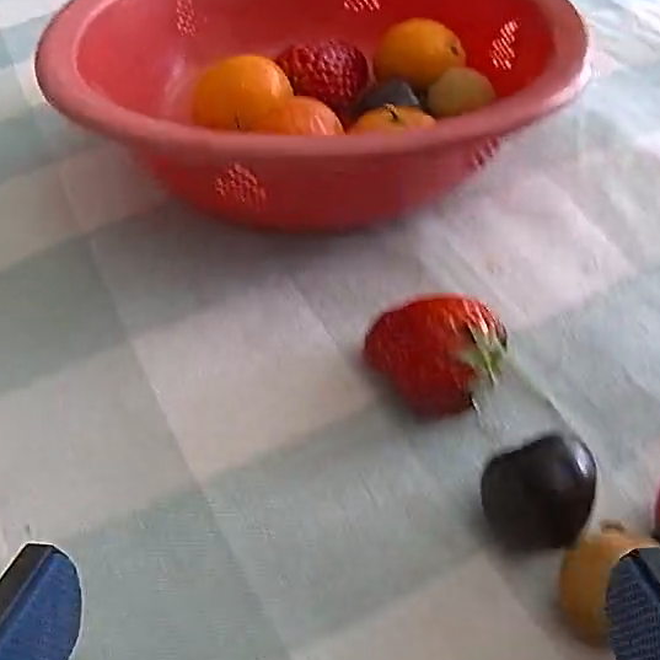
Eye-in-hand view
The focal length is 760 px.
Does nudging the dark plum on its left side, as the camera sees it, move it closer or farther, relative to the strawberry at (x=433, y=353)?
farther
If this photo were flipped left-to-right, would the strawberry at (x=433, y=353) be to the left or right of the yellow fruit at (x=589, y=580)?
right
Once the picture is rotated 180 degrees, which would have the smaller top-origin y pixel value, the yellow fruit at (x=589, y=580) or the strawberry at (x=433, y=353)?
the yellow fruit
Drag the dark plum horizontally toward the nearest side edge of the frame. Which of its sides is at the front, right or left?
right
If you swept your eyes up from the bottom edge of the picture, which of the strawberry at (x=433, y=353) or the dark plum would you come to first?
the dark plum
